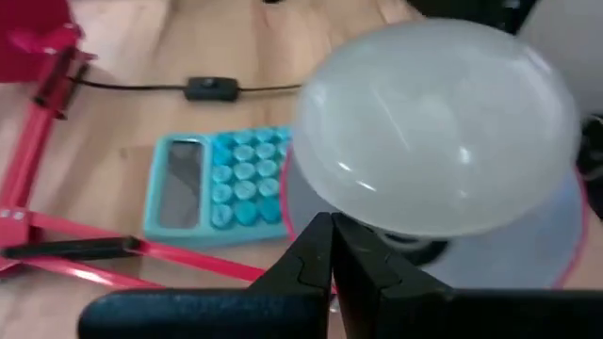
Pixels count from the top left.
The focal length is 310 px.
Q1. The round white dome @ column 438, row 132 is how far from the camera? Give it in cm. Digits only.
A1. 11.5

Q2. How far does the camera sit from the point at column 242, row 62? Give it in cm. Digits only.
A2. 39.2

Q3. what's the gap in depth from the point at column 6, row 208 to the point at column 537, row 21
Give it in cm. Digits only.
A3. 41.1

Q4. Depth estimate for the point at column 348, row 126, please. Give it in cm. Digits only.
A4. 12.1

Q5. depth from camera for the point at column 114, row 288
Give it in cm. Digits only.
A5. 23.4

